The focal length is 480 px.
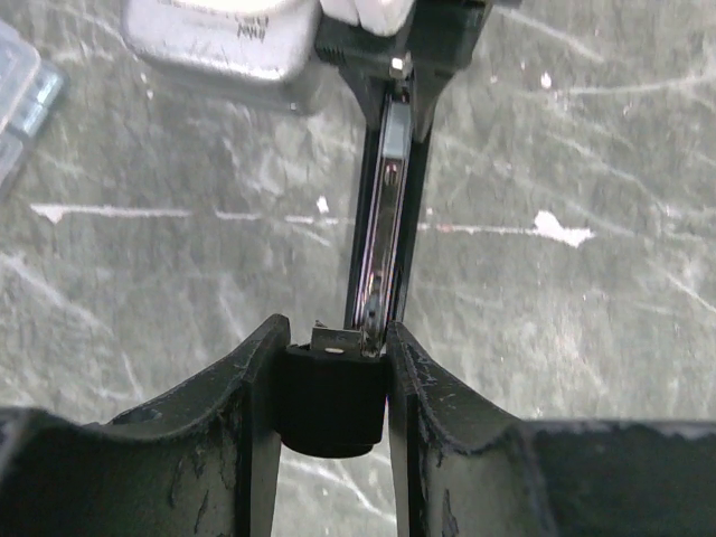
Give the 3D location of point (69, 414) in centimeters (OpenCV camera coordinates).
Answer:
(-17.3, 8.8, 28.7)

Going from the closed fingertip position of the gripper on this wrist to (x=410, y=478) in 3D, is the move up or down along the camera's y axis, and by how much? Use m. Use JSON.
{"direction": "down", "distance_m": 0.021}

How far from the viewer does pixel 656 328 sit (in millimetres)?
264

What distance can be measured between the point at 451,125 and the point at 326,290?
0.117 m

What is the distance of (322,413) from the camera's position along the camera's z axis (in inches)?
4.59

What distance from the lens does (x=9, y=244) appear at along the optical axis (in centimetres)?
29.0

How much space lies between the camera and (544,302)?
0.268 m

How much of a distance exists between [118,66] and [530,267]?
267 millimetres

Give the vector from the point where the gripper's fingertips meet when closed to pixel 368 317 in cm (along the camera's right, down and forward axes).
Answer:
(1.1, 0.7, 10.0)

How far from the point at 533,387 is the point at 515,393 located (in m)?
0.010

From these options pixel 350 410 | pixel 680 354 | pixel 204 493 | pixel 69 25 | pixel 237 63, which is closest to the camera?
pixel 204 493

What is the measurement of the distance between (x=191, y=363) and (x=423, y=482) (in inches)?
9.25

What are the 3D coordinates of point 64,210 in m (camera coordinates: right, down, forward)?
(-0.176, -0.035, 0.287)

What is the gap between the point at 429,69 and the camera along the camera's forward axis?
184 millimetres

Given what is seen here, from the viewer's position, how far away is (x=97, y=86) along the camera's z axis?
11.24 inches

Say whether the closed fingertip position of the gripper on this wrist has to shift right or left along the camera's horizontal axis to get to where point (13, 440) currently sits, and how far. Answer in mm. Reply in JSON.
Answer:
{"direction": "left", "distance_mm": 19}

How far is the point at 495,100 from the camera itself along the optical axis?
0.270 meters

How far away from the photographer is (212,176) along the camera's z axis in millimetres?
281

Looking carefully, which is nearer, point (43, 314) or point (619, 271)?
point (619, 271)

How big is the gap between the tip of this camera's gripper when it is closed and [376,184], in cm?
11.8

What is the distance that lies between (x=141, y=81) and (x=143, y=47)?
217mm

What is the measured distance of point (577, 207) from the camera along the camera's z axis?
0.267m

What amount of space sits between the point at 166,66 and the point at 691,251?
0.914ft

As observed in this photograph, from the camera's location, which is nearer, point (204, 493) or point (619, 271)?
point (204, 493)

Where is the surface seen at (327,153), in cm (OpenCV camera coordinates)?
(-1.8, -6.5, 27.6)

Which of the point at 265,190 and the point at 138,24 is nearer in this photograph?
the point at 138,24

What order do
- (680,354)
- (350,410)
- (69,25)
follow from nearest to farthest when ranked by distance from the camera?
(350,410), (680,354), (69,25)
